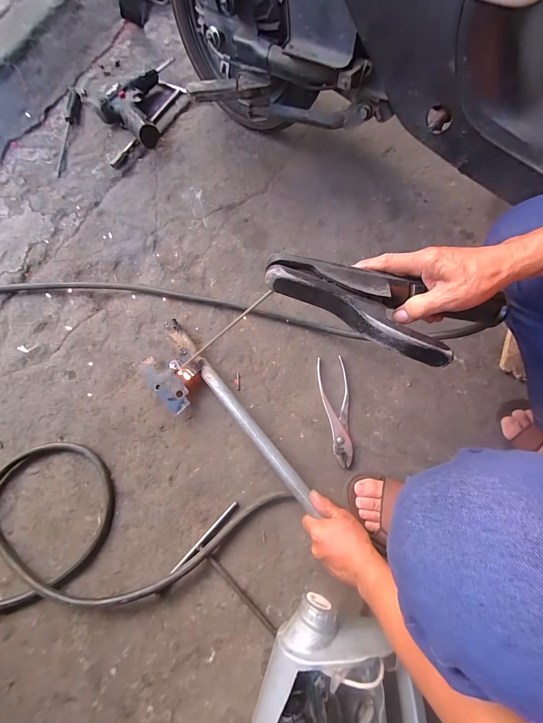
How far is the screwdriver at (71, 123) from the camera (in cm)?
72.0
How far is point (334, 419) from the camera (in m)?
0.536
